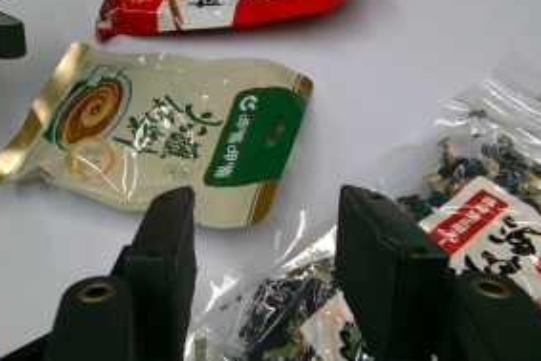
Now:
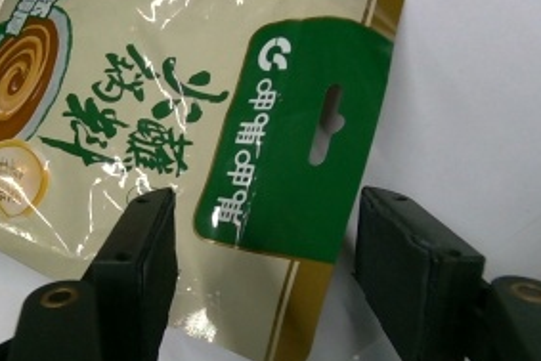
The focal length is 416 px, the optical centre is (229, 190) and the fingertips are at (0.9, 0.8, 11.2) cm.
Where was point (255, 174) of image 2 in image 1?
[238, 155]
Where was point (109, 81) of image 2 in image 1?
[155, 111]
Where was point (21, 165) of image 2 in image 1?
[100, 150]
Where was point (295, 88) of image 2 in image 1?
[259, 117]
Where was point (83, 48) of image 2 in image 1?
[138, 95]
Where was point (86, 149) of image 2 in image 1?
[140, 145]
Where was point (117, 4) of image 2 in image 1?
[159, 75]
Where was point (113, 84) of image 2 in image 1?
[157, 114]
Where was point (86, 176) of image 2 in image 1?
[139, 159]
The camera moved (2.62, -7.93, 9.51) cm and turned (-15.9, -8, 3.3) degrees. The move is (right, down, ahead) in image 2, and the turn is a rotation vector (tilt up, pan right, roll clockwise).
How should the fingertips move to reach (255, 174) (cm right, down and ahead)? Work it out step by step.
In image 1: (238, 155)
Lens distortion: small
With the camera's turn undone = (238, 155) rotated by (15.9, 8, -3.3) degrees = (294, 29)
Parallax in y = 29 - 174 = -145 px
Pixels from centre = 29 - 190 = -161 px
Depth = (focal length * move down - pixels from centre * move ahead) / parallax = (416 * (-7.93) - (-161) * 9.51) / (-145) = (-3298.88 - (-1531.11)) / (-145) = -1767.77 / (-145) = 12.2 cm
Right of the camera = (x - centre x) * depth / focal length = (255 - 229) * 12.2 / 416 = 0.8 cm
Down from the camera = (y - centre y) * depth / focal length = (174 - 190) * 12.2 / 416 = -0.5 cm
From the fingertips = (right, down, depth) - fingertips = (0.8, -0.5, 12.2) - (0.9, 0.8, 11.2) = (-0.1, -1.3, 1.0) cm
Between the fingers? maybe
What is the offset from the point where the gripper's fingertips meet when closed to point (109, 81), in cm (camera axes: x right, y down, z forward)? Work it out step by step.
In image 1: (155, 111)
Lens distortion: small
With the camera's turn undone = (155, 111) rotated by (15.9, 8, -3.3) degrees = (202, -13)
Parallax in y = -13 - 81 = -94 px
Pixels from centre = -13 - 190 = -203 px
Depth = (focal length * move down - pixels from centre * move ahead) / parallax = (416 * (-7.93) - (-203) * 9.51) / (-94) = (-3298.88 - (-1930.53)) / (-94) = -1368.35 / (-94) = 14.6 cm
Right of the camera = (x - centre x) * depth / focal length = (109 - 229) * 14.6 / 416 = -4.2 cm
Down from the camera = (y - centre y) * depth / focal length = (81 - 190) * 14.6 / 416 = -3.8 cm
From the fingertips = (right, down, depth) - fingertips = (-4.2, -3.8, 14.6) - (0.9, 0.8, 11.2) = (-5.1, -4.6, 3.4) cm
Between the fingers? no
